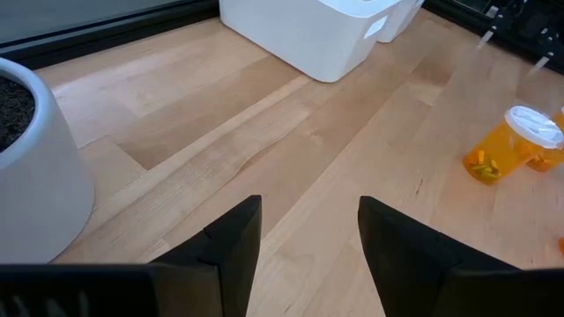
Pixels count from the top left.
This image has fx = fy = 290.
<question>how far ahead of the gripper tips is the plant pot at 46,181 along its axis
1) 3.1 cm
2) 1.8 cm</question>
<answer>2) 1.8 cm</answer>
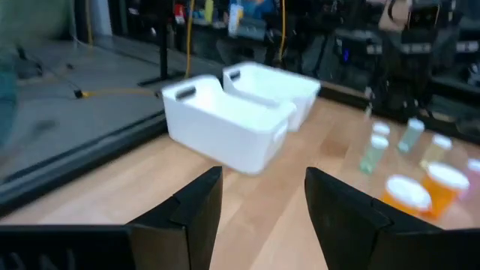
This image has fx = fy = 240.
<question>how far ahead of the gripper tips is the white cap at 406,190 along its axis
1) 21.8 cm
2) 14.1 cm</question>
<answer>2) 14.1 cm</answer>
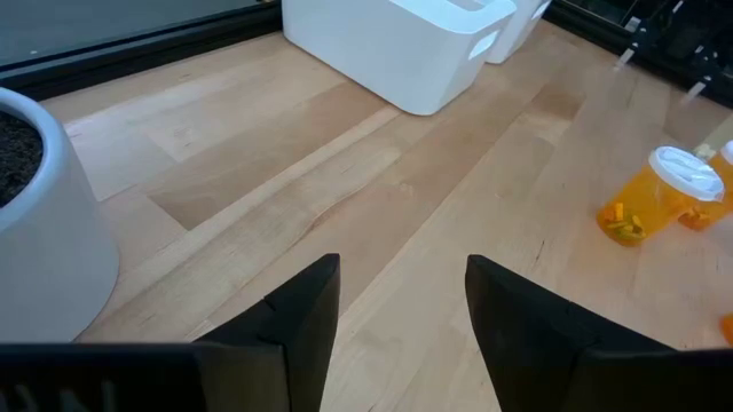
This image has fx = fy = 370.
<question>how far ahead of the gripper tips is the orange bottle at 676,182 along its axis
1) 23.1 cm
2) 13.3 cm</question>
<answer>2) 13.3 cm</answer>
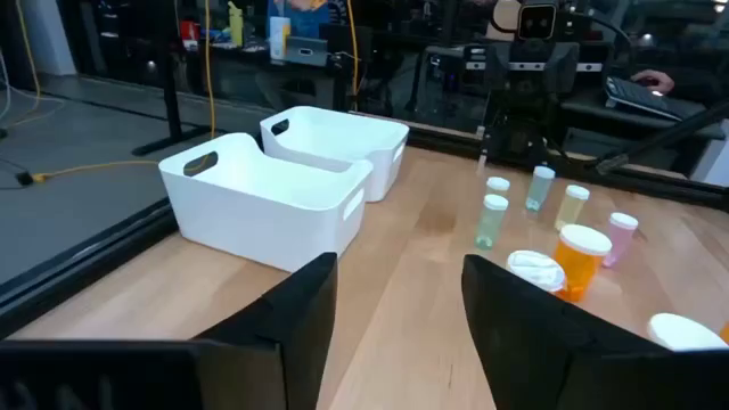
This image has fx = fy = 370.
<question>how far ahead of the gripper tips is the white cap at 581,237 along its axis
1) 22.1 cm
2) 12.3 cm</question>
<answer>1) 22.1 cm</answer>
